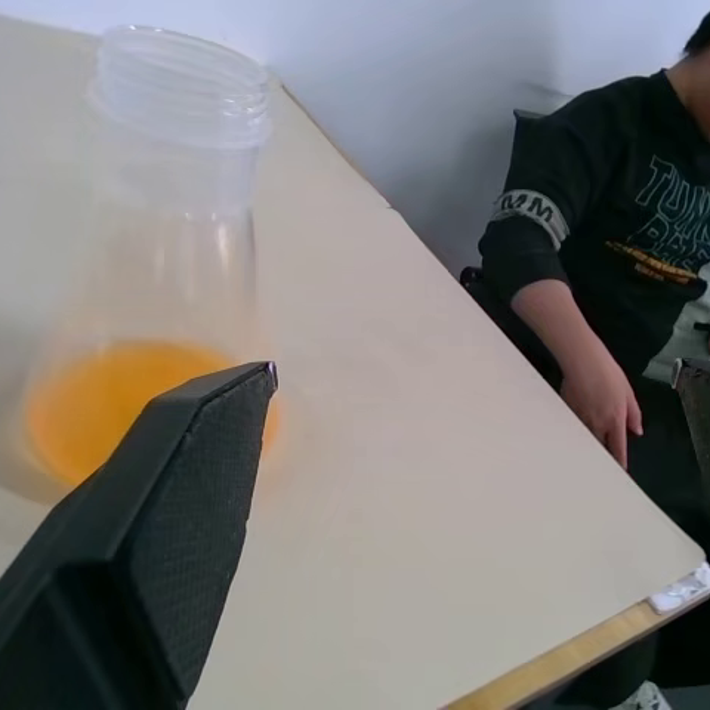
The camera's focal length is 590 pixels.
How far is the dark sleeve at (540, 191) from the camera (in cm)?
85.1
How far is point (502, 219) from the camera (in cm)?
81.6
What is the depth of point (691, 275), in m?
0.910
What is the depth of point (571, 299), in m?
0.746
